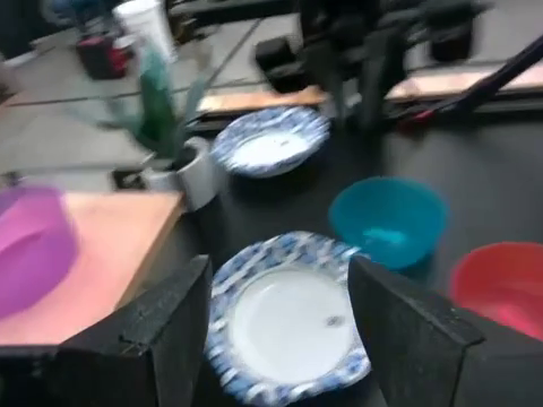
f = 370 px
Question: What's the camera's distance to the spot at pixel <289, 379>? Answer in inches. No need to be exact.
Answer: Roughly 13 inches

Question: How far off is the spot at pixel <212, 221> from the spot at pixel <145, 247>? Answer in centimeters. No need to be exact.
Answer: Roughly 24 centimeters

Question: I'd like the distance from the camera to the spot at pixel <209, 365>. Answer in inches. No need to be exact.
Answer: Roughly 14 inches

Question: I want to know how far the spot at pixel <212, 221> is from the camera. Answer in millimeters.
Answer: Roughly 526 millimeters

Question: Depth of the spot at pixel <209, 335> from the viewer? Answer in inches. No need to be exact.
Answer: Roughly 13 inches

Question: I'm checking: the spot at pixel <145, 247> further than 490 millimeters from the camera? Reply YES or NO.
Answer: NO

